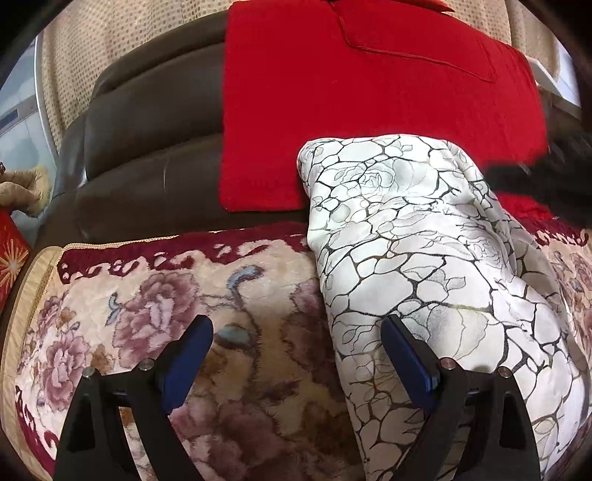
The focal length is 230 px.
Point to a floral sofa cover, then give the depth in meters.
<185, 295>, 0.22m
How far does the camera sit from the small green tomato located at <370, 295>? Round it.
Not in frame
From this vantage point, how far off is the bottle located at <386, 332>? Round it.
No bottle in this image
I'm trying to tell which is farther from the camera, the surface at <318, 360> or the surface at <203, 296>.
The surface at <203, 296>
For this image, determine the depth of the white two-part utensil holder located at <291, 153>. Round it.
White two-part utensil holder not found
